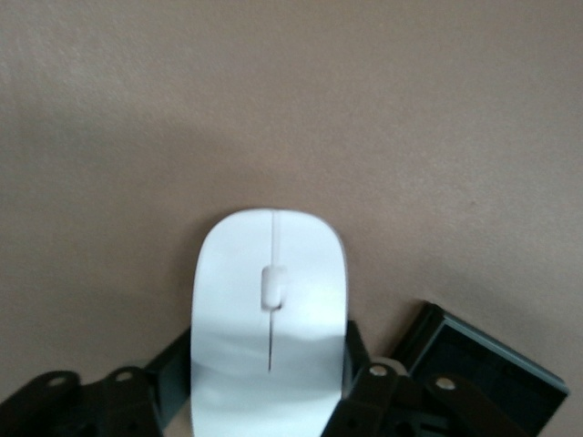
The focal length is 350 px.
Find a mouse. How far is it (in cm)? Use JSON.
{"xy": [270, 290], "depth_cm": 11.3}
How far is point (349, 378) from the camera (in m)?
0.12
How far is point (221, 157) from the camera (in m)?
0.13
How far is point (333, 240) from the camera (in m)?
0.12
